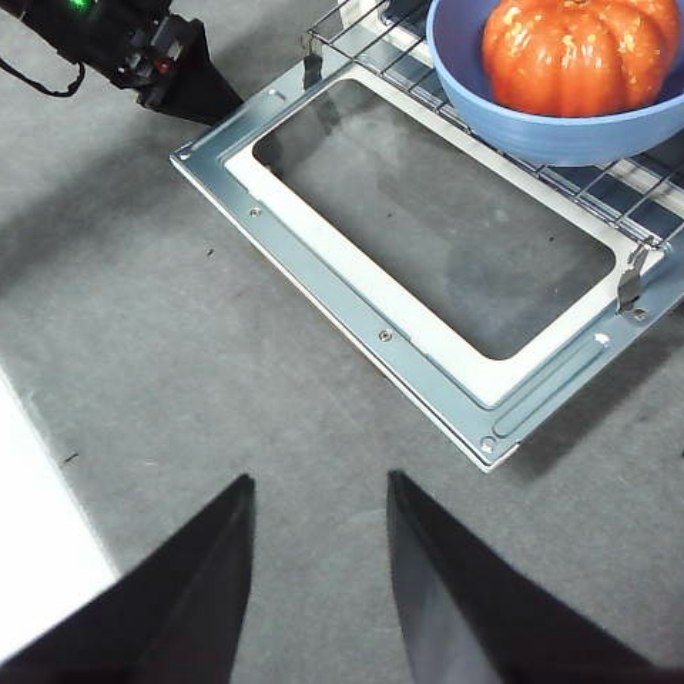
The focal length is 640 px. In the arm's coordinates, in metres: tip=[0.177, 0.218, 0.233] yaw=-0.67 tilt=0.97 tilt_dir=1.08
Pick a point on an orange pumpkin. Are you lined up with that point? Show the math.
Orange pumpkin: pixel (560, 57)
Going straight down, the gripper lands at: (433, 647)
Gap right in the picture ≈ 0.086 m
Gap up in the picture ≈ 0.205 m
Picture right, in the arm's axes = (cos(yaw), sin(yaw)) = (cos(-0.67), sin(-0.67)) = (0.784, -0.621)
Picture up, in the arm's axes = (-sin(yaw), cos(yaw)) = (0.621, 0.784)
Move = gap right × picture right + gap up × picture up = 0.086 × (0.784, -0.621) + 0.205 × (0.621, 0.784) = (0.195, 0.107) m
Target = tip + move = (0.177, 0.218) + (0.195, 0.107) = (0.372, 0.325) m
Distance to move = √(0.195² + 0.107²) = 0.222 m
Lined up (within 0.02 m)? 0.222 ≥ 0.02, so no
